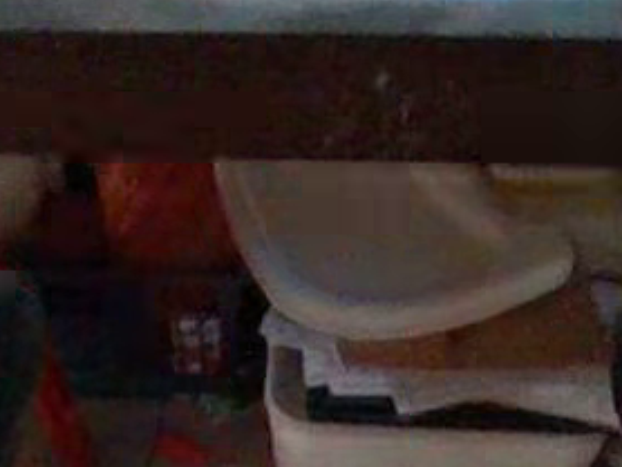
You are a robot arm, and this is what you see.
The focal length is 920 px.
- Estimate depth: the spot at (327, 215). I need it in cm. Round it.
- 90 cm
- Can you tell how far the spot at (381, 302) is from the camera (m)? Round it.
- 0.81 m
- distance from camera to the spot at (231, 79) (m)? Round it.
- 0.36 m
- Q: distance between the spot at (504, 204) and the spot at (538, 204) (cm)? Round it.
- 3 cm
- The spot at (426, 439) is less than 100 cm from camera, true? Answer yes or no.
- Yes
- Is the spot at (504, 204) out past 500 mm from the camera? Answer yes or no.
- Yes
